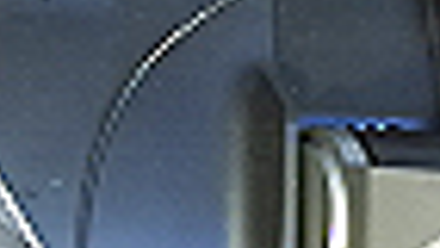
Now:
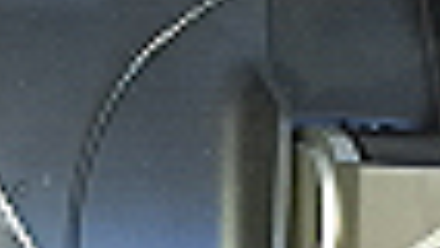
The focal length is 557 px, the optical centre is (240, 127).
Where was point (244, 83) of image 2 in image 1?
[251, 84]
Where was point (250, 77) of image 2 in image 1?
[257, 78]
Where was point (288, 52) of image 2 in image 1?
[294, 54]
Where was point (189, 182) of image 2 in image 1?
[196, 186]
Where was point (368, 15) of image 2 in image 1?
[375, 15]
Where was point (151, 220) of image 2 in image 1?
[159, 223]
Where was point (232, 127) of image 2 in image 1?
[239, 130]
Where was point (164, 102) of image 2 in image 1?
[171, 106]
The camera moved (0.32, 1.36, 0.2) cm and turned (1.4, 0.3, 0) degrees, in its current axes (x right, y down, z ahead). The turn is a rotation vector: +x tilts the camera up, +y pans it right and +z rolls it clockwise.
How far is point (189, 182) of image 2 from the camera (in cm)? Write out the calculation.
In image 1: (196, 186)
Lens distortion: small
With the camera's turn undone = (196, 186) rotated by (-1.4, -0.3, 0) degrees = (193, 200)
Parallax in y = 200 − 182 = 18 px
Pixels from centre = 200 − 127 = 73 px
Depth = (focal length × move down − pixels from centre × move ahead) / parallax = (557 × 1.36 − 73 × 0.2) / 18 = (757.52 − 14.6) / 18 = 742.92 / 18 = 41.3 cm
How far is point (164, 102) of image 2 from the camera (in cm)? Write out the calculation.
In image 1: (171, 106)
Lens distortion: small
With the camera's turn undone = (171, 106) rotated by (-1.4, -0.3, 0) degrees = (168, 120)
Parallax in y = 120 − 102 = 18 px
Pixels from centre = 120 − 127 = -7 px
Depth = (focal length × move down − pixels from centre × move ahead) / parallax = (557 × 1.36 − (-7) × 0.2) / 18 = (757.52 − (-1.4)) / 18 = 758.92 / 18 = 42.2 cm
